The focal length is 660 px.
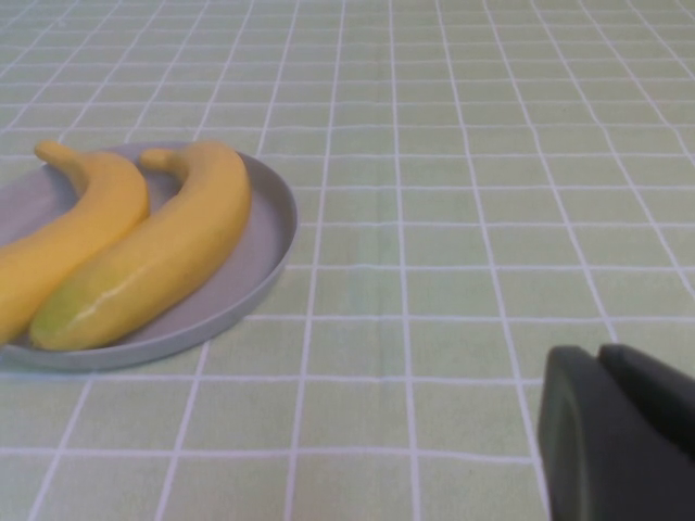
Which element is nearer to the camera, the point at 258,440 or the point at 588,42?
the point at 258,440

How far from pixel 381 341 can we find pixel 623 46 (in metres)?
0.410

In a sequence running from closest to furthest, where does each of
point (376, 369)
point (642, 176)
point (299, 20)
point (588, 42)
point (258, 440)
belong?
point (258, 440)
point (376, 369)
point (642, 176)
point (588, 42)
point (299, 20)

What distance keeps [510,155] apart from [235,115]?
0.208 meters

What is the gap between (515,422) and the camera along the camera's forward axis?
285mm

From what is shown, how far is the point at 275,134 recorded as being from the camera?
0.479m

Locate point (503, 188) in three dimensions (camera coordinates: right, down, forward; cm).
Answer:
(10.0, -5.5, 41.7)

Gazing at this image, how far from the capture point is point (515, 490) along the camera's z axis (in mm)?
262

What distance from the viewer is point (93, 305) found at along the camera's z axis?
0.289 metres

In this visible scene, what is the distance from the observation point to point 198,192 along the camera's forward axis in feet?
1.135

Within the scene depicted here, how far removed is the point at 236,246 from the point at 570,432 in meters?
0.300

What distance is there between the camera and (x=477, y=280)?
0.353 metres

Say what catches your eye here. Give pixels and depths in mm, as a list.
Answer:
- grey-blue plate [273, 232]: 380 mm
- bananas [164, 255]: 309 mm

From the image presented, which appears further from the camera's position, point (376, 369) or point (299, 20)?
point (299, 20)

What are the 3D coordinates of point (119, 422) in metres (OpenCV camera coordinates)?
(-0.098, 0.065, 0.290)

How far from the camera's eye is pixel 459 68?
1.809ft

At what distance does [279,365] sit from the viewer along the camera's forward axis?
312mm

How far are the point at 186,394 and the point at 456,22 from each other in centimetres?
47.7
